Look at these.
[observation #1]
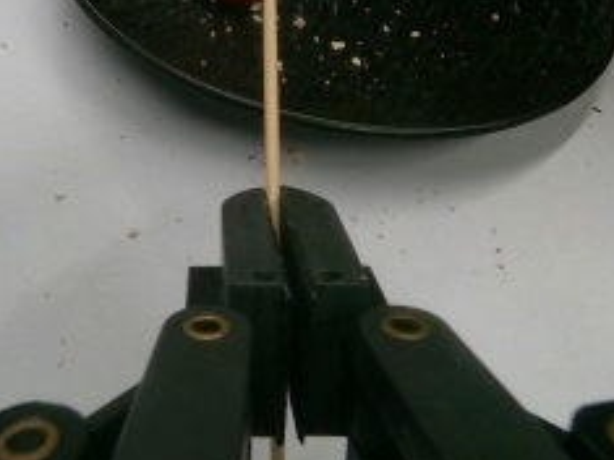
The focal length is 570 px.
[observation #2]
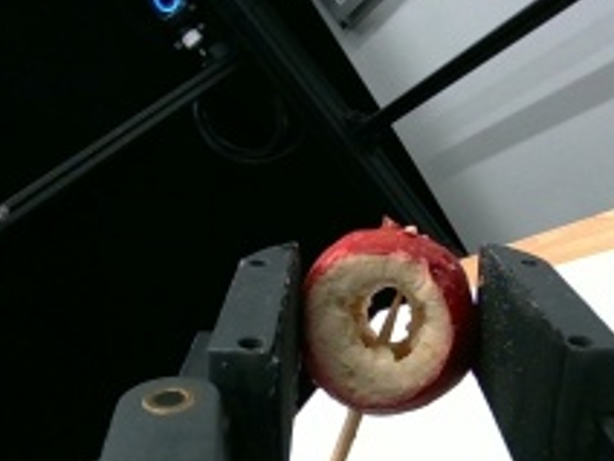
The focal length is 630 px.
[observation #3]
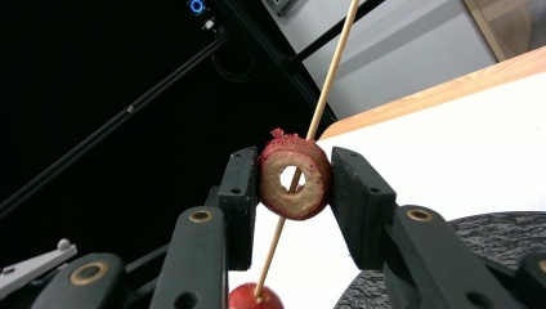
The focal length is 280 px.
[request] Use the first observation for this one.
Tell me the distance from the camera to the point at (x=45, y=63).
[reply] 177 mm
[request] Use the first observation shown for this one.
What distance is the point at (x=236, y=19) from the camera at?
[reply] 192 mm
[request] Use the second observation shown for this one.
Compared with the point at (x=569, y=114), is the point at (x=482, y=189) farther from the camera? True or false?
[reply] True
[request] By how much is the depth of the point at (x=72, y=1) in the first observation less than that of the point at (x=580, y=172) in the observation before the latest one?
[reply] 1296 mm
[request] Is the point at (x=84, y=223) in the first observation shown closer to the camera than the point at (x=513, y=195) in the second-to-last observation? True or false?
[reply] True
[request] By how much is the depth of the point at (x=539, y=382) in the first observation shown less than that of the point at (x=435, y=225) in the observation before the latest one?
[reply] 1430 mm
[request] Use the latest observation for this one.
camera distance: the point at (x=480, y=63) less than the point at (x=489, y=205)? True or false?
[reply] False
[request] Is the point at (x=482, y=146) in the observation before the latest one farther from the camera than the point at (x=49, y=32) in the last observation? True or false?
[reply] True
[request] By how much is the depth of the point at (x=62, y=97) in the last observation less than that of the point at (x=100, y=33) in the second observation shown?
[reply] 341 mm
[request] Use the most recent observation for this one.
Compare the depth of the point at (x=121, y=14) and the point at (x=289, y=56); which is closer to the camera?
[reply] The point at (x=121, y=14)
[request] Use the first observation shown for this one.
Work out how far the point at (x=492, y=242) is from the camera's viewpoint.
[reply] 175 mm
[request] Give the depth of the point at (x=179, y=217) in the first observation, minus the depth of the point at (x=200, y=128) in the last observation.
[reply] -1161 mm
